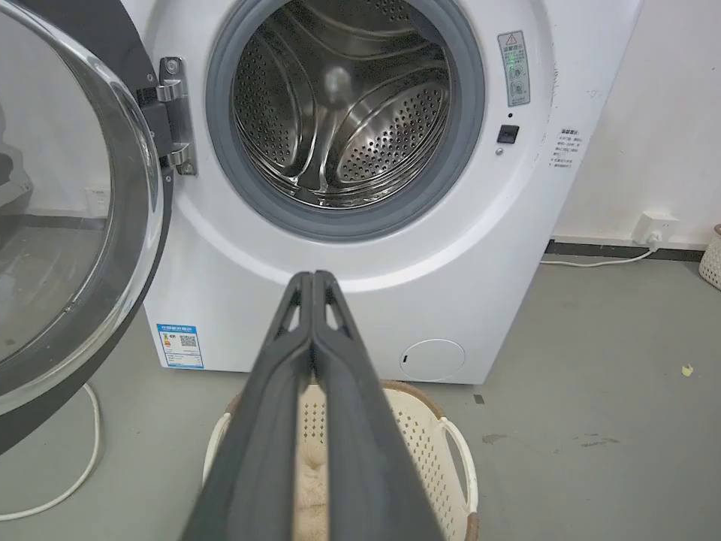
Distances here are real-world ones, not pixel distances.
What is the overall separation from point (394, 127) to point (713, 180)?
98.6cm

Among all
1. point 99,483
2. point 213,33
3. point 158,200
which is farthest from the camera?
point 99,483

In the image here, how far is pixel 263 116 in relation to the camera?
752 millimetres

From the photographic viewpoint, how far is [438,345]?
0.655 m

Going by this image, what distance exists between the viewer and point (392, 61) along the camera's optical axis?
0.755 m

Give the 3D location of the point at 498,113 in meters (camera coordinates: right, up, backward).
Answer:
(0.166, 0.191, -0.459)

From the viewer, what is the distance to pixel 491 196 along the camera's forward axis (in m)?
0.519

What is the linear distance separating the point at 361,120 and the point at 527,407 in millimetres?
682

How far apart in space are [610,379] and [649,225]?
59.5 cm

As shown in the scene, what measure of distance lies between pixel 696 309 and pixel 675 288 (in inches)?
3.59

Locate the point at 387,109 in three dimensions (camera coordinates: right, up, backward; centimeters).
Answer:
(5.6, 35.4, -80.6)

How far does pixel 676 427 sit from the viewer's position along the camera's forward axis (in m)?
0.731

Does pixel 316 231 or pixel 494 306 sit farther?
pixel 494 306

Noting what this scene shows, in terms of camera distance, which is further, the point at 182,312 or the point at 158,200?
the point at 182,312

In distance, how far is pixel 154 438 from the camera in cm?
57.8

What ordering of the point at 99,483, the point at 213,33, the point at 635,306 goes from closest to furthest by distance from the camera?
1. the point at 213,33
2. the point at 99,483
3. the point at 635,306

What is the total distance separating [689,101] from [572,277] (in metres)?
0.533

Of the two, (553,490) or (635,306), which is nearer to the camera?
(553,490)

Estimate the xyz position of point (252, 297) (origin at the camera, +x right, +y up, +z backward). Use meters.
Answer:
(-0.174, -0.043, -0.571)

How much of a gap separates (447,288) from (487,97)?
0.895 feet

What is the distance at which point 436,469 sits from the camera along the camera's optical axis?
500 millimetres

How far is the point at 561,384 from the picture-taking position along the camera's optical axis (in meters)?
0.791

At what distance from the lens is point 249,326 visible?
607 millimetres
